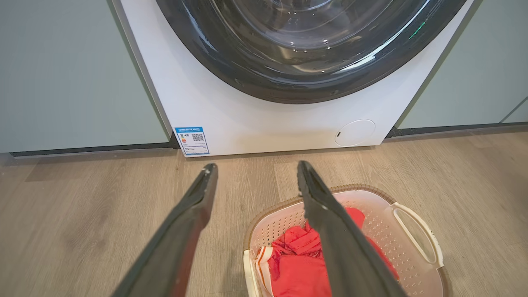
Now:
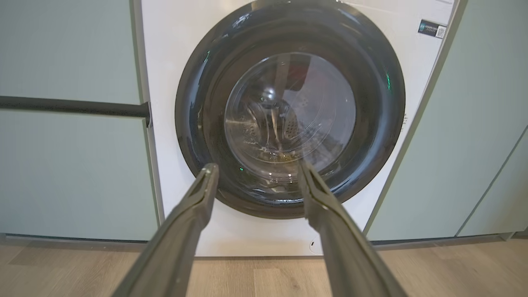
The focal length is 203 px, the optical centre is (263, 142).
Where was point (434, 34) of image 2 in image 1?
out of view
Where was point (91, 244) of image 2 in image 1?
[101, 154]
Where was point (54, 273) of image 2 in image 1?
[71, 184]
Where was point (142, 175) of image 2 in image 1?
[118, 59]
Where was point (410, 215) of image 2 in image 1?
[460, 97]
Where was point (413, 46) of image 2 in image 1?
out of view
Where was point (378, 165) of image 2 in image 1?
[451, 14]
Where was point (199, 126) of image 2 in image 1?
out of view
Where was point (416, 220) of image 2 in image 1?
[463, 104]
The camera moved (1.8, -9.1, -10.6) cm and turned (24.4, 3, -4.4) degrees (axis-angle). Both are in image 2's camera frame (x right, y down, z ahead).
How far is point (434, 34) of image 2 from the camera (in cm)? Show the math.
Match in image 1: out of view, so can't triangulate
Depth by eye ≈ 40.8 cm
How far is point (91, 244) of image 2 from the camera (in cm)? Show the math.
Match in image 1: (101, 154)
Lens distortion: too large to triangulate
Depth by eye ≈ 63.2 cm
